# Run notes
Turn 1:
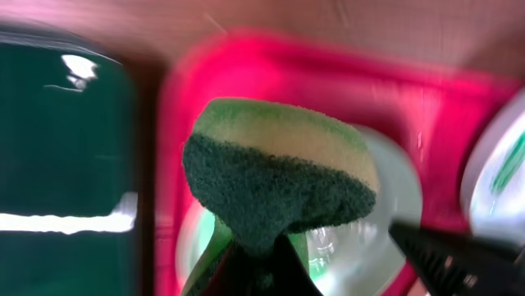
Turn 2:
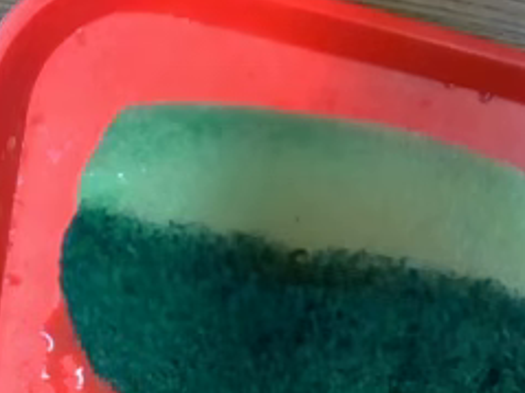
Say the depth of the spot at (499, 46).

22.4 centimeters.

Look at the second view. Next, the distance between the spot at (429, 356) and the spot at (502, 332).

0.7 centimeters.

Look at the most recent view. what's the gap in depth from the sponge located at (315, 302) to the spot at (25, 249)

15.4 centimeters.

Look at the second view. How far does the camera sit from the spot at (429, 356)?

6.9 centimeters.

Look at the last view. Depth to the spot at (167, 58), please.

21.6 centimeters.

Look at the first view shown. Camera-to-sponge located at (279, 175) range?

7.9 centimeters.

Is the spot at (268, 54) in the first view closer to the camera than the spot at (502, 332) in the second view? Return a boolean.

False

